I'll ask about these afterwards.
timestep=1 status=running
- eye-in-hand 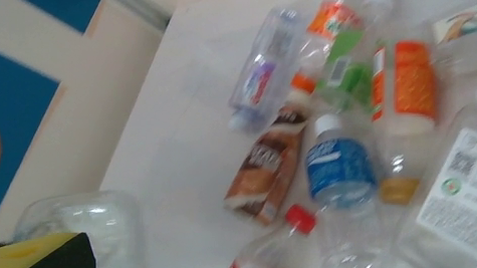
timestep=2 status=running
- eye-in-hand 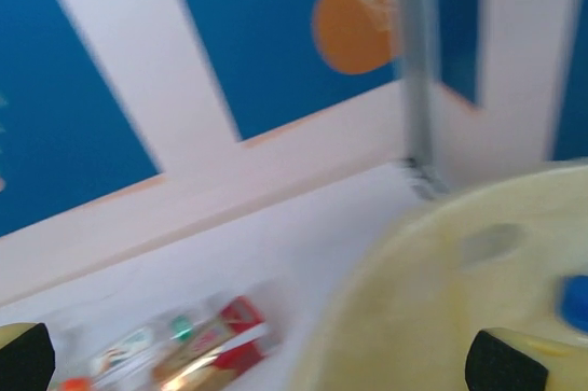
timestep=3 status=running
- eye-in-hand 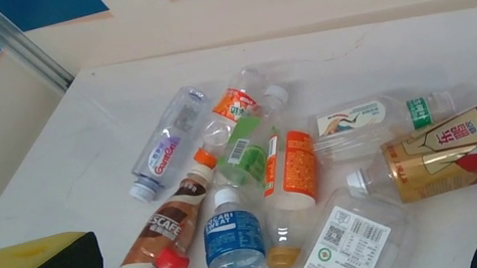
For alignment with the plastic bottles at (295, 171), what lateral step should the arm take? right by 1.3 centimetres
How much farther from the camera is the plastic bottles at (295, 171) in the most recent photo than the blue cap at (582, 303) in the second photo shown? 20.8 centimetres
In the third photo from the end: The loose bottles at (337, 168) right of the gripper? yes
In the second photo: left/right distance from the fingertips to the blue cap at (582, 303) right by 17.5 centimetres
